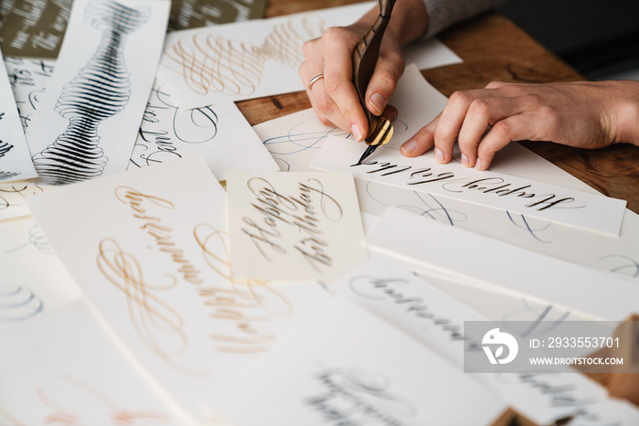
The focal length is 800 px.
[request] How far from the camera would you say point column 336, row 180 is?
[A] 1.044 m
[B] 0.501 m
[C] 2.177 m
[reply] [B]
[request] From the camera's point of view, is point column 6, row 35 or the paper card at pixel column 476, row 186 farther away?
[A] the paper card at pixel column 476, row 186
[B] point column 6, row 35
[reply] [B]
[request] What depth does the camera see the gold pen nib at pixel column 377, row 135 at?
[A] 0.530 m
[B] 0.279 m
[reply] [A]
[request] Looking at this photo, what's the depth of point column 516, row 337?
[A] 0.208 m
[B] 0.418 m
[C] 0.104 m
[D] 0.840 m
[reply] [B]
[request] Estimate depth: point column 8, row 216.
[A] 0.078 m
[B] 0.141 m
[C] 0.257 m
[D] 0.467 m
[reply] [D]
